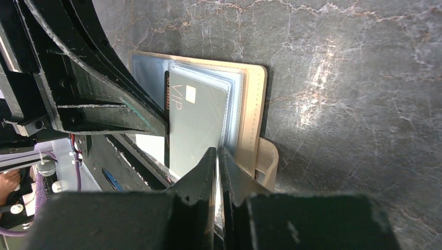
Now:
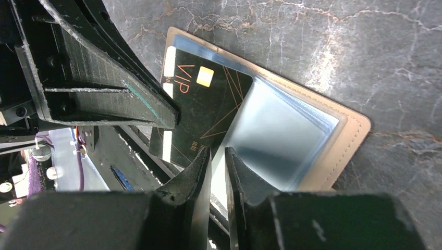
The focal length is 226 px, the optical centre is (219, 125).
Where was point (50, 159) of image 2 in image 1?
[55, 173]
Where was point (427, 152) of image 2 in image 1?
[311, 107]
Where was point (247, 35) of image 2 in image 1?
[187, 32]
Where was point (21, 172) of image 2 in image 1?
[30, 191]
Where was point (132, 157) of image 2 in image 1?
[118, 157]
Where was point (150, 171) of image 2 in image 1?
[133, 167]
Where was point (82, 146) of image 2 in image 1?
[79, 155]
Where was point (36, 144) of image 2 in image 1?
[41, 159]
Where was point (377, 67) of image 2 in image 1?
[271, 44]
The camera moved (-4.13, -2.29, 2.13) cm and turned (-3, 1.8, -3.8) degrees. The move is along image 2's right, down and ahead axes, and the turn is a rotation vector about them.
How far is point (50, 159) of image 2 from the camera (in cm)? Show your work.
Same point in image 1: (55, 173)
Lens distortion: small
Without the rotation = (55, 173) rotated by (3, -1.8, 3.8) degrees = (43, 150)
Parallax in y = 150 - 159 = -9 px, too small to triangulate
Estimated depth ≈ 72.3 cm
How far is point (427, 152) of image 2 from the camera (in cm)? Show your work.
Same point in image 1: (311, 107)
Lens distortion: small
Without the rotation = (311, 107) rotated by (3, -1.8, 3.8) degrees = (305, 101)
Parallax in x = 305 - 427 = -122 px
Pixels from centre = 305 - 219 = 86 px
Depth = (focal length × move right - pixels from centre × move ahead) / parallax = (226 × (-4.13) - 86 × 2.13) / (-122) = (-933.38 - 183.18) / (-122) = -1116.56 / (-122) = 9.2 cm
